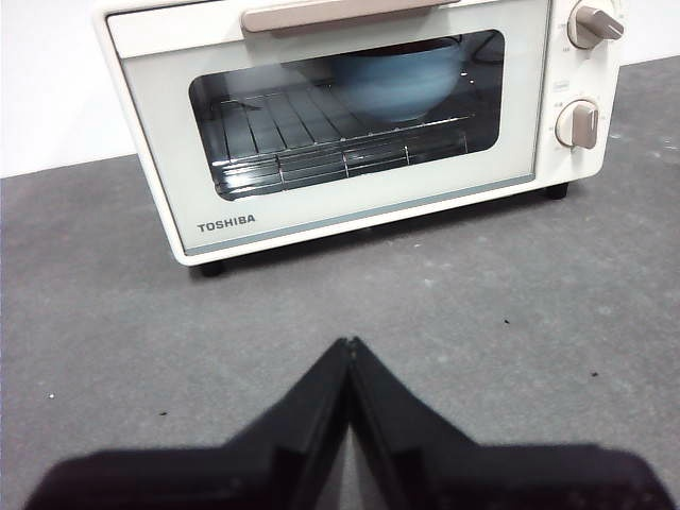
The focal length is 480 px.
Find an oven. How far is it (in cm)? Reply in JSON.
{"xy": [350, 116], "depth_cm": 34.9}
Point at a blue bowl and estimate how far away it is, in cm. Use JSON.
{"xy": [395, 78], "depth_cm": 34.2}
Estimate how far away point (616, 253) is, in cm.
36.8
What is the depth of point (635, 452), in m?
0.229
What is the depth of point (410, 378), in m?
0.283
